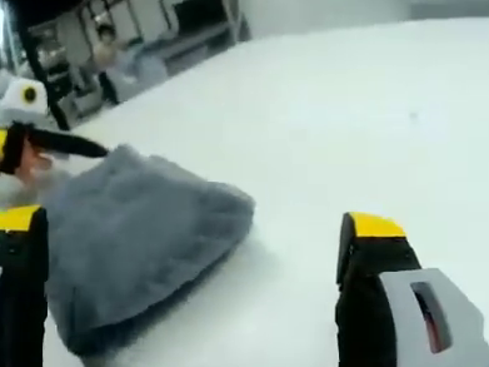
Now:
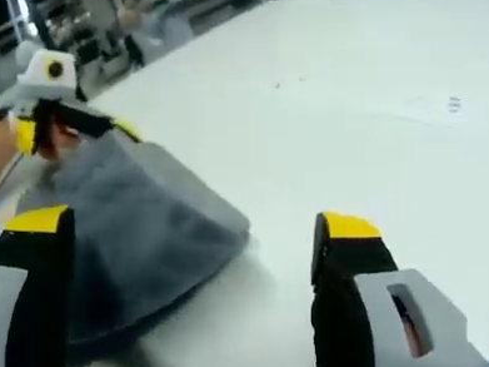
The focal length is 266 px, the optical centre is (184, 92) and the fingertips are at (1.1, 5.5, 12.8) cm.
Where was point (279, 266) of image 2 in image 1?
[283, 249]
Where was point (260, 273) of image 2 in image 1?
[266, 256]
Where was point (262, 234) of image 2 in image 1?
[263, 225]
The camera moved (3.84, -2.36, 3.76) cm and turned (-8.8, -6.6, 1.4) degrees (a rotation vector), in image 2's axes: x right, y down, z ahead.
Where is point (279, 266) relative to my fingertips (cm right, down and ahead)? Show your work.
In image 1: (283, 249)
Lens distortion: too large to triangulate
Depth by eye ~ 13.7 cm
Right of the camera ~ 6.2 cm
Down from the camera ~ 11.3 cm
Offset = (right, down, depth) - fingertips = (6.2, 11.3, 13.7) - (1.1, 5.5, 12.8) = (5.1, 5.8, 0.9) cm
Would the fingertips close on that exact spot? no
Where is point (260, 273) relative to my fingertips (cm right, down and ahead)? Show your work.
In image 1: (266, 256)
Lens distortion: too large to triangulate
Depth by eye ~ 13.8 cm
Right of the camera ~ 5.0 cm
Down from the camera ~ 11.8 cm
Offset = (right, down, depth) - fingertips = (5.0, 11.8, 13.8) - (1.1, 5.5, 12.8) = (3.9, 6.3, 1.0) cm
Would the fingertips close on that exact spot? no
